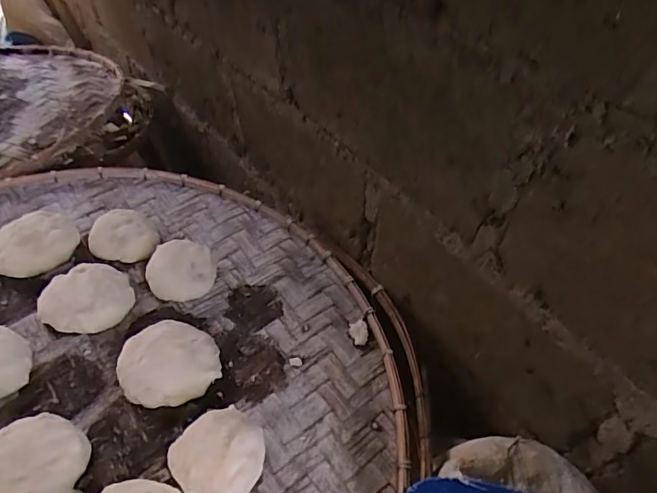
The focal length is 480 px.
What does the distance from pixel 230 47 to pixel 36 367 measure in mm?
466

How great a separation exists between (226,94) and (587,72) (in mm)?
524

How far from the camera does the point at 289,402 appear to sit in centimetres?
52.1

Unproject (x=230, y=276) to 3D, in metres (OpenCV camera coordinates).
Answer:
(-0.132, 0.040, 0.636)

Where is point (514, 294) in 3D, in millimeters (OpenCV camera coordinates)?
(171, 44, 442)

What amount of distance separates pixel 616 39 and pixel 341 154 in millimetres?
320

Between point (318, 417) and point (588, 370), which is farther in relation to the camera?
point (318, 417)

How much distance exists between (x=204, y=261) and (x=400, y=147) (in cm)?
29.5

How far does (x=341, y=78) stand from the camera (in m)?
0.53

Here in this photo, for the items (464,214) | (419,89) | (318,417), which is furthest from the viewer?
(318,417)

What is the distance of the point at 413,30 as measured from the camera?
390 millimetres

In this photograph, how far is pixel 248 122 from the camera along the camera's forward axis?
0.73m

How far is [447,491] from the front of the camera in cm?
41.1

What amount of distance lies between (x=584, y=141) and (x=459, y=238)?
0.553ft

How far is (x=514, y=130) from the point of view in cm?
35.6

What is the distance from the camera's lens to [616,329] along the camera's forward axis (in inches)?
14.57

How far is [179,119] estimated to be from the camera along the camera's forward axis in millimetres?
944

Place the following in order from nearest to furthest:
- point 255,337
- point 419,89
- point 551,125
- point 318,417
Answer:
1. point 551,125
2. point 419,89
3. point 318,417
4. point 255,337

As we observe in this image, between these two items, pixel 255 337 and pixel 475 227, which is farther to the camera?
pixel 255 337

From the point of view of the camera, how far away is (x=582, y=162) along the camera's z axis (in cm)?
32.5

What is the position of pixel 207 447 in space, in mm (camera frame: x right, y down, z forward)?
(-111, 185, 433)

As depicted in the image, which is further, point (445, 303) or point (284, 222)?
point (284, 222)

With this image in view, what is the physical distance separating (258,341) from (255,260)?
127 mm
